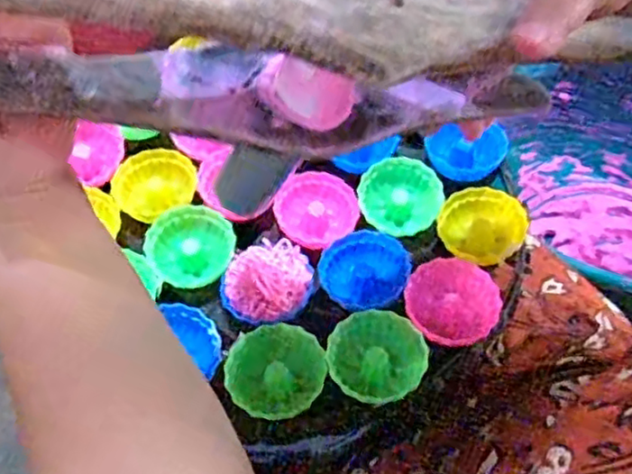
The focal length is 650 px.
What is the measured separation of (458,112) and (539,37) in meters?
0.077

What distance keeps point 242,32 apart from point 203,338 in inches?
9.78

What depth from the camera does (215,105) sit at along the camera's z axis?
27.1 cm

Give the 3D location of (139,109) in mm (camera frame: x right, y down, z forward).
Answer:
(-70, -50, 258)

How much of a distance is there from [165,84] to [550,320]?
449 mm

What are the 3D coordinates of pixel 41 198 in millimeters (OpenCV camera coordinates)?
(-108, -15, 257)

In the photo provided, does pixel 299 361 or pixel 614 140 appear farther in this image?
pixel 614 140

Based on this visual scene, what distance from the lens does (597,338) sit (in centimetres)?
58.2

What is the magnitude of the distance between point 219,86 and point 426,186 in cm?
25.2

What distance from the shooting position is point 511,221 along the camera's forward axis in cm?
46.9

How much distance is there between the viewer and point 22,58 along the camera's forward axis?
0.788ft

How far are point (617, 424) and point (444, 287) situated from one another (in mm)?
152

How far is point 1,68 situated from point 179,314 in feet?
0.705

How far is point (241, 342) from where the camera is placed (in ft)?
1.349

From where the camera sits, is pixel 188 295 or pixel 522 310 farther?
pixel 522 310

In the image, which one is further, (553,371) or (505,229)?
(553,371)

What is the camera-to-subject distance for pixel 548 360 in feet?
1.892

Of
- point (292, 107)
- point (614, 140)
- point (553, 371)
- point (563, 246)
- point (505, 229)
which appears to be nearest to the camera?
point (292, 107)

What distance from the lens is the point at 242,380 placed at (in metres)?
0.403

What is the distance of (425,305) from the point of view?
0.445m

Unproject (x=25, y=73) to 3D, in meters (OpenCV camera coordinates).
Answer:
(-0.107, -0.060, 0.240)

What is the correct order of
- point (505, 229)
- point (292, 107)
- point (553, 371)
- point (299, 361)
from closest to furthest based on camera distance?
1. point (292, 107)
2. point (299, 361)
3. point (505, 229)
4. point (553, 371)

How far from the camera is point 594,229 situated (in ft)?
3.006
